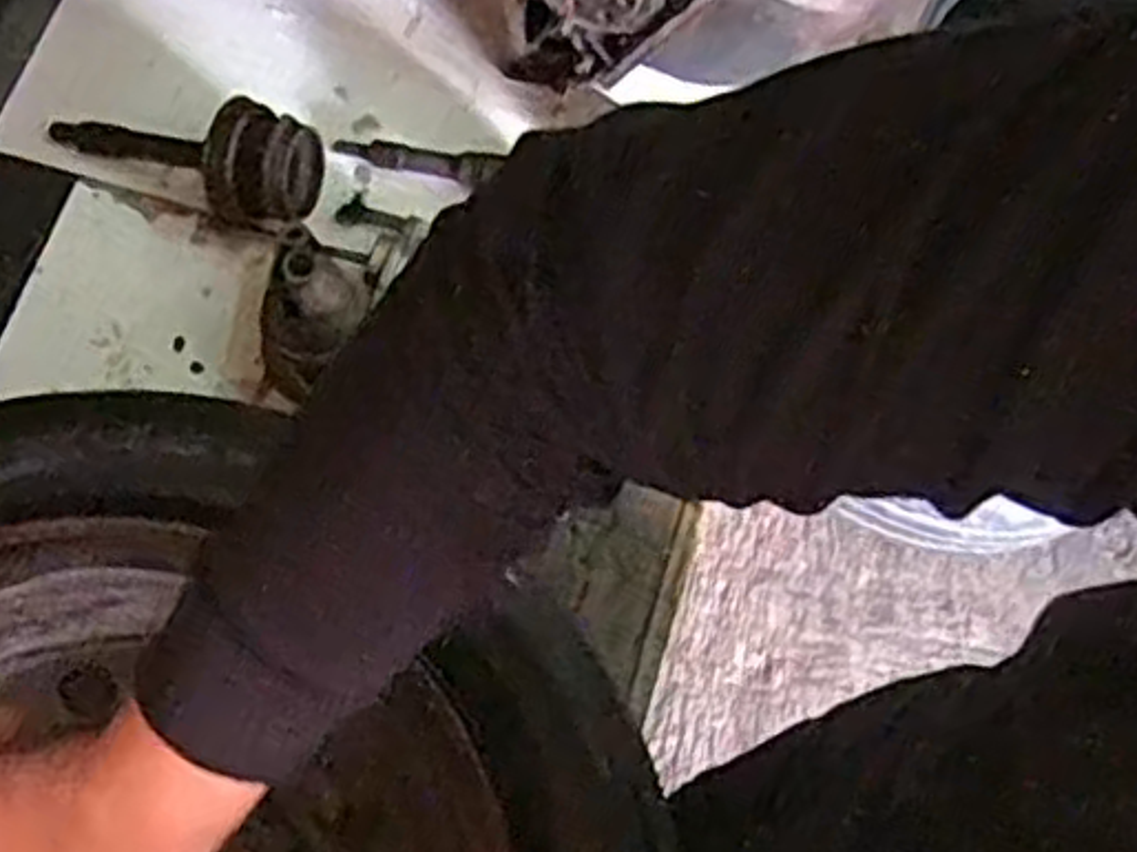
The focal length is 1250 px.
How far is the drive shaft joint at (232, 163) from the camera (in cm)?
83.4
